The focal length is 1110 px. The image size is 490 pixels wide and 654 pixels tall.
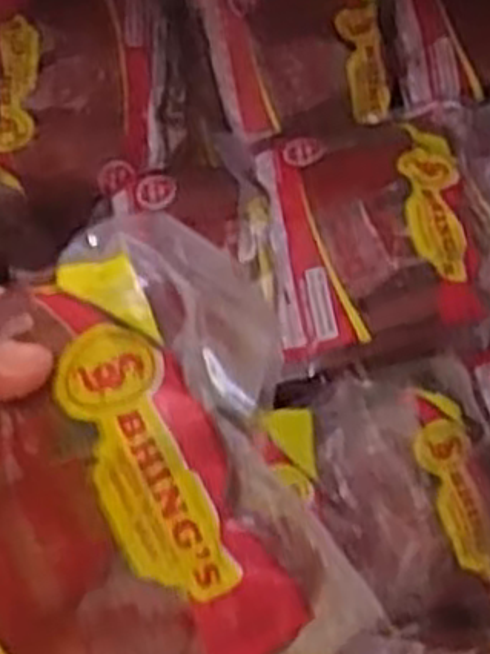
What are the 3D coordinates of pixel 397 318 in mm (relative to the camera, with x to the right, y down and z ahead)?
(72, -4, 518)

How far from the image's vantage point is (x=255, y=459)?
31.9cm

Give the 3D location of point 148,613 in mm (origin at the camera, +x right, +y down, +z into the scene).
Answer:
(-25, 75, 299)

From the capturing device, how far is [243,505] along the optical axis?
0.309 m

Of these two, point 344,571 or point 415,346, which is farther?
point 415,346

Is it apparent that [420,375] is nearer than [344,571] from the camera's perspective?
No

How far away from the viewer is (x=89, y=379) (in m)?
0.308

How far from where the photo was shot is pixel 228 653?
0.983 feet

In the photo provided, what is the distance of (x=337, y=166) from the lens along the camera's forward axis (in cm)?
54.9

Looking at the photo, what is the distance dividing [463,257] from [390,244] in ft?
0.123

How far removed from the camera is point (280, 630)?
0.303m

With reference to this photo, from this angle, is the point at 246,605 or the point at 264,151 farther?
the point at 264,151

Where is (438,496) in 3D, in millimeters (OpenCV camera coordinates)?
(89, 78, 514)

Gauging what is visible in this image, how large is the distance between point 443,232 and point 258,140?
0.381ft

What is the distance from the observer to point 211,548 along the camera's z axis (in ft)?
0.976

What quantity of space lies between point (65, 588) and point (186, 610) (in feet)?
0.110

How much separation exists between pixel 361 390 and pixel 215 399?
0.220 meters

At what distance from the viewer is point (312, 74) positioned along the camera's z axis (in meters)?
0.600

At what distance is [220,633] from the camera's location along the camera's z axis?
0.299 metres

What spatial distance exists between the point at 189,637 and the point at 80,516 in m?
0.043
